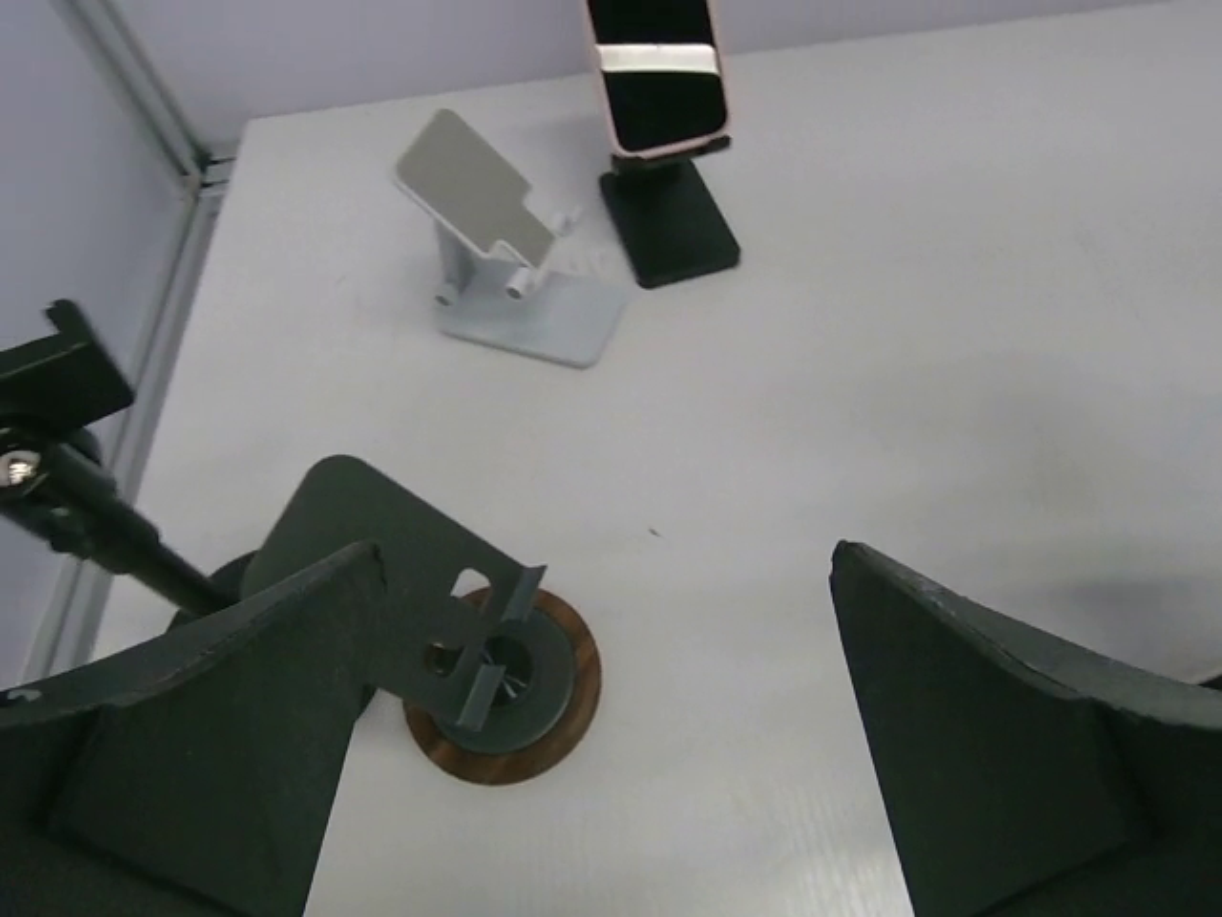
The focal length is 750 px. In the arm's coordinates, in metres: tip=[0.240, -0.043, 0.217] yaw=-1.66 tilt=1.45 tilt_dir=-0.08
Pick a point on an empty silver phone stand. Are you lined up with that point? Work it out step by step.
Empty silver phone stand: pixel (501, 239)
Where the gripper would land if lowered vertically: (659, 768)
Gap right in the image ≈ -0.073 m
Gap up in the image ≈ 0.259 m
Image right, in the arm's axes = (cos(yaw), sin(yaw)) = (cos(-1.66), sin(-1.66)) = (-0.089, -0.996)
Image up, in the arm's axes = (-sin(yaw), cos(yaw)) = (0.996, -0.089)
Move = gap right × image right + gap up × image up = -0.073 × (-0.089, -0.996) + 0.259 × (0.996, -0.089) = (0.264, 0.050) m
New position = tip + move = (0.240, -0.043) + (0.264, 0.050) = (0.504, 0.007) m
Length of the move = √(0.264² + 0.050²) = 0.269 m
Lined up (within 0.02 m)? 0.269 ≥ 0.02, so no
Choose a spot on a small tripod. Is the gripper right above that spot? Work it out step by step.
Small tripod: pixel (58, 383)
Where the gripper would land if lowered vertically: (659, 768)
Gap right in the image ≈ -0.186 m
Gap up in the image ≈ 0.089 m
Image right, in the arm's axes = (cos(yaw), sin(yaw)) = (cos(-1.66), sin(-1.66)) = (-0.089, -0.996)
Image up, in the arm's axes = (-sin(yaw), cos(yaw)) = (0.996, -0.089)
Move = gap right × image right + gap up × image up = -0.186 × (-0.089, -0.996) + 0.089 × (0.996, -0.089) = (0.105, 0.177) m
New position = tip + move = (0.240, -0.043) + (0.105, 0.177) = (0.345, 0.134) m
Length of the move = √(0.105² + 0.177²) = 0.206 m
Lined up (within 0.02 m)? 0.206 ≥ 0.02, so no
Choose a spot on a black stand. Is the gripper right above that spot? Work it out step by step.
Black stand: pixel (669, 220)
Where the gripper would land if lowered vertically: (659, 768)
Gap right in the image ≈ 0.020 m
Gap up in the image ≈ 0.343 m
Image right, in the arm's axes = (cos(yaw), sin(yaw)) = (cos(-1.66), sin(-1.66)) = (-0.089, -0.996)
Image up, in the arm's axes = (-sin(yaw), cos(yaw)) = (0.996, -0.089)
Move = gap right × image right + gap up × image up = 0.020 × (-0.089, -0.996) + 0.343 × (0.996, -0.089) = (0.340, -0.050) m
New position = tip + move = (0.240, -0.043) + (0.340, -0.050) = (0.580, -0.093) m
Length of the move = √(0.340² + (-0.050)²) = 0.344 m
Lined up (within 0.02 m)? 0.344 ≥ 0.02, so no
